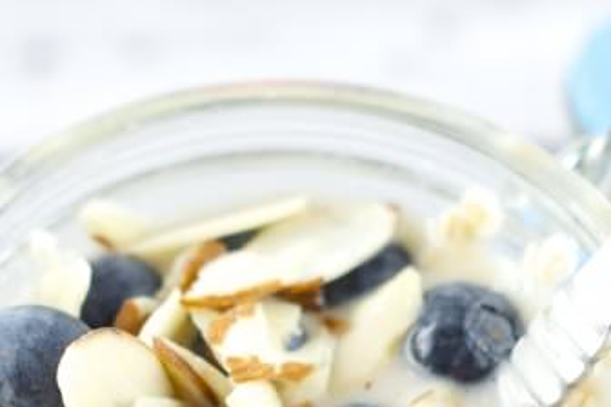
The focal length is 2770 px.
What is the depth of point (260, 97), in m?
0.302
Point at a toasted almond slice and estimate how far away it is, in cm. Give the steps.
Location: (297, 253)
Opposite edges: (186, 298), (395, 215)
Apparent size = sqrt((395 - 186)**2 + (298 - 215)**2) = 225 px
Actual size ~ 2.4 cm
Depth = focal length * actual size / apparent size = 2770 * 2.4 / 225 = 29.5 cm
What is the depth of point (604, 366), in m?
0.287
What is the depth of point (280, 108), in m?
0.302
